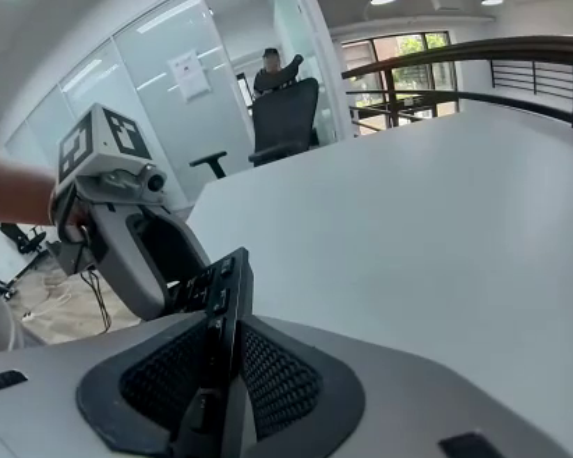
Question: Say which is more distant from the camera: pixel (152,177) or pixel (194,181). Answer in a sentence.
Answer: The more distant is pixel (194,181).

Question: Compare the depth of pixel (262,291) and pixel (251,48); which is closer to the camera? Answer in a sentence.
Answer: The closer one is pixel (262,291).

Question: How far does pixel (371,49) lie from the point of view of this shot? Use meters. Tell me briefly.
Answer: 3.72 metres, roughly.

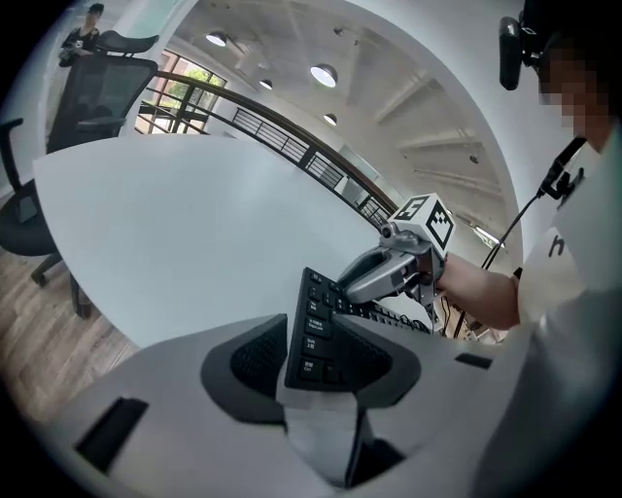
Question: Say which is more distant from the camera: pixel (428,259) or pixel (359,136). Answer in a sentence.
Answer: The more distant is pixel (359,136).

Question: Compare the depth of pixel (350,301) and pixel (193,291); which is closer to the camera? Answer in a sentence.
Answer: The closer one is pixel (193,291).

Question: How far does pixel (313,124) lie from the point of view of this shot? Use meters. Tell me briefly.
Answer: 4.49 metres, roughly.

